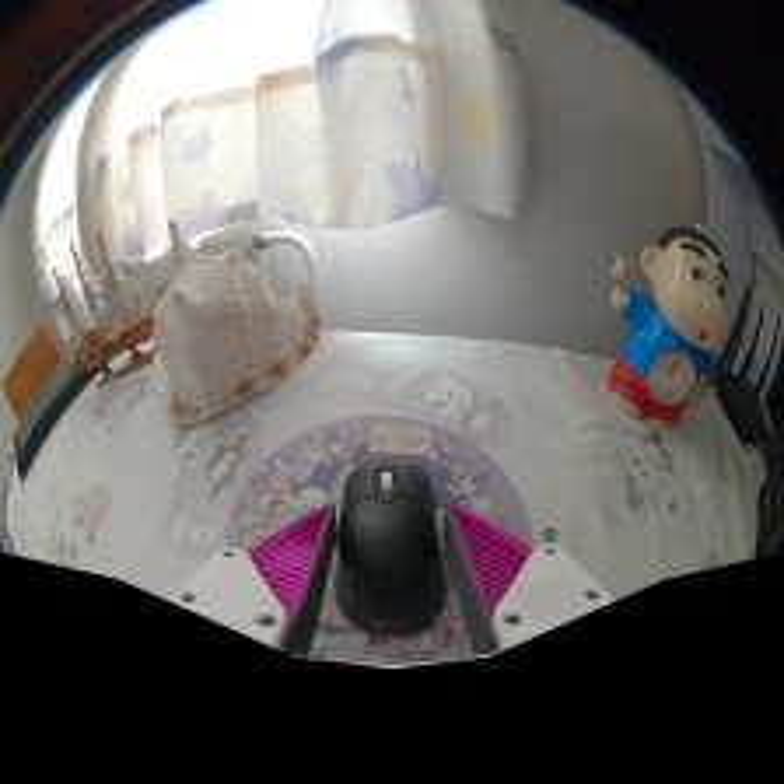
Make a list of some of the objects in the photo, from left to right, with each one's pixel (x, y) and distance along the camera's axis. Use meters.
large conch seashell: [225, 337]; 0.247 m
white pipe: [260, 239]; 0.487 m
round purple mouse pad: [306, 474]; 0.232 m

